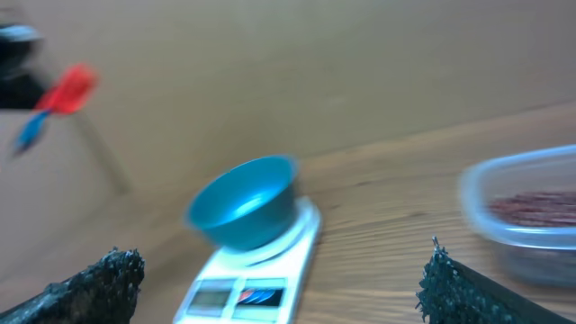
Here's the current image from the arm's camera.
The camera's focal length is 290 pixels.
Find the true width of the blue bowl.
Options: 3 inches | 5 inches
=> 5 inches
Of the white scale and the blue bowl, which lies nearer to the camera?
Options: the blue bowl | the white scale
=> the white scale
